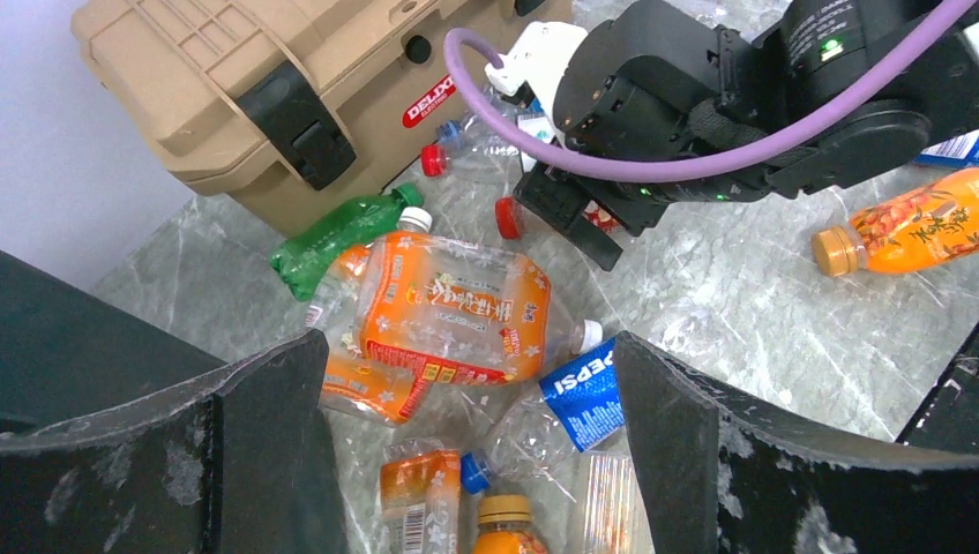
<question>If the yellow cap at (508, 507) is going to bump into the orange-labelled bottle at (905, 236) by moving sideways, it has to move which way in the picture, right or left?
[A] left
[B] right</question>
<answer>B</answer>
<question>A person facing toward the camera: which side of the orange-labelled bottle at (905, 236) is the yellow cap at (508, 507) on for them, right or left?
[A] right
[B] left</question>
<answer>A</answer>
